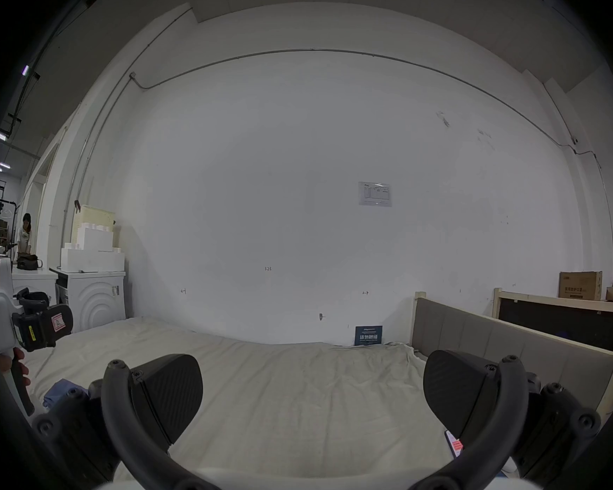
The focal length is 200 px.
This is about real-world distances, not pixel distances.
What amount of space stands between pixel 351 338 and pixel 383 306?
0.937 feet

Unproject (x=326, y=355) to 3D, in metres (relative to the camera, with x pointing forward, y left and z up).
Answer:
(0.947, -0.104, -0.584)

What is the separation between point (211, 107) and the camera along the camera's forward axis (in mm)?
1373

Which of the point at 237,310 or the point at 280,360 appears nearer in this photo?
the point at 280,360

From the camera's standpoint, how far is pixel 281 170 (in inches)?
50.08

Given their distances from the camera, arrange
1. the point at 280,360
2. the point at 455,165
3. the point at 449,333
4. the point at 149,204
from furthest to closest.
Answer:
the point at 149,204, the point at 455,165, the point at 280,360, the point at 449,333

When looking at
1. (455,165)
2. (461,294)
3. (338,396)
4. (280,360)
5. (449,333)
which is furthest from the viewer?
(455,165)

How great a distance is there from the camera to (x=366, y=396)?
0.561 m

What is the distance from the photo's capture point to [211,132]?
1.340 meters

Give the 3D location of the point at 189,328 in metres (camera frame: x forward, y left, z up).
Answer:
(1.195, 0.847, -0.584)

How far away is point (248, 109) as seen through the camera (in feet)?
4.403

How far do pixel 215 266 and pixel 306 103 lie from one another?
1388 mm

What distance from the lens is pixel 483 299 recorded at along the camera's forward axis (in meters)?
1.096

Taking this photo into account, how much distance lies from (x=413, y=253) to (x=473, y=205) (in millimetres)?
706

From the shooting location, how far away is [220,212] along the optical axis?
1.266m

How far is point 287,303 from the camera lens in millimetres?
1183

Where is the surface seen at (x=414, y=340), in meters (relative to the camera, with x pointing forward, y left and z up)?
(0.953, -0.623, -0.550)

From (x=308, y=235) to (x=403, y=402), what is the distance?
997 millimetres

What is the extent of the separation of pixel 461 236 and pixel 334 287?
1.007 metres

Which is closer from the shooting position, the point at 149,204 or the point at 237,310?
the point at 237,310

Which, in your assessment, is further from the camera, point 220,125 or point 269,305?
point 220,125

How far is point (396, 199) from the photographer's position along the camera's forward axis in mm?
1216

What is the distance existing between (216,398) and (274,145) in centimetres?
146.1
